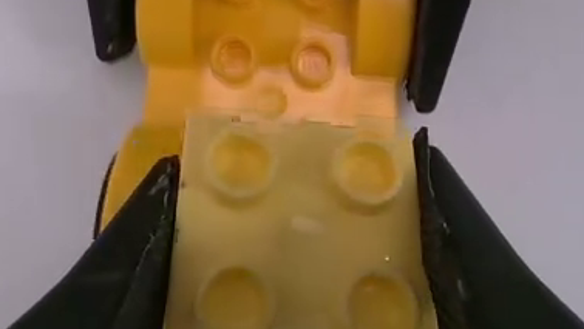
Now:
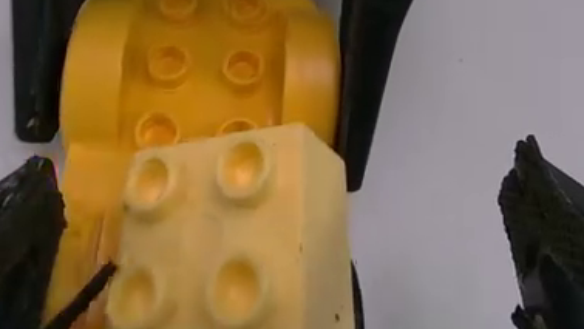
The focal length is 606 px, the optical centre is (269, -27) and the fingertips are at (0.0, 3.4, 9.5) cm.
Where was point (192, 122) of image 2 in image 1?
[266, 43]
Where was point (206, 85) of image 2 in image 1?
[278, 5]
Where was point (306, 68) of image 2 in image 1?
out of view
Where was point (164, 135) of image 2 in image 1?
[239, 56]
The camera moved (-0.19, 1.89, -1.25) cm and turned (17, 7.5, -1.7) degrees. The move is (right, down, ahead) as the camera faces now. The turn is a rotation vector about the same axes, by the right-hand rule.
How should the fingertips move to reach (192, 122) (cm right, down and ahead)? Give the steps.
In image 1: (266, 43)
Lens distortion: small
Corrected for the turn = (266, 43) rotated by (-17, -7.5, 1.7) degrees = (177, 238)
Parallax in y = 238 - 122 = 116 px
Pixels from centre = 238 - (-27) = 265 px
Depth = (focal length * move down - pixels from centre * move ahead) / parallax = (606 * 1.89 - 265 * (-1.25)) / 116 = (1145.34 - (-331.25)) / 116 = 1476.59 / 116 = 12.7 cm
Right of the camera = (x - centre x) * depth / focal length = (192 - 269) * 12.7 / 606 = -1.6 cm
Down from the camera = (y - centre y) * depth / focal length = (122 - (-27)) * 12.7 / 606 = 3.1 cm
From the fingertips = (right, down, depth) - fingertips = (-1.6, 3.1, 12.7) - (0.0, 3.4, 9.5) = (-1.6, -0.3, 3.2) cm
If I closed now, would that point be between the fingertips? no
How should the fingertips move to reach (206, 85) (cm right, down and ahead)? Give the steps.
In image 1: (278, 5)
Lens distortion: small
Corrected for the turn = (278, 5) rotated by (-17, -7.5, 1.7) degrees = (192, 194)
Parallax in y = 194 - 85 = 109 px
Pixels from centre = 194 - (-27) = 221 px
Depth = (focal length * move down - pixels from centre * move ahead) / parallax = (606 * 1.89 - 221 * (-1.25)) / 109 = (1145.34 - (-276.25)) / 109 = 1421.59 / 109 = 13.0 cm
Right of the camera = (x - centre x) * depth / focal length = (206 - 269) * 13.0 / 606 = -1.4 cm
Down from the camera = (y - centre y) * depth / focal length = (85 - (-27)) * 13.0 / 606 = 2.4 cm
From the fingertips = (right, down, depth) - fingertips = (-1.4, 2.4, 13.0) - (0.0, 3.4, 9.5) = (-1.4, -1.0, 3.5) cm
If I closed now, would that point be between the fingertips? no
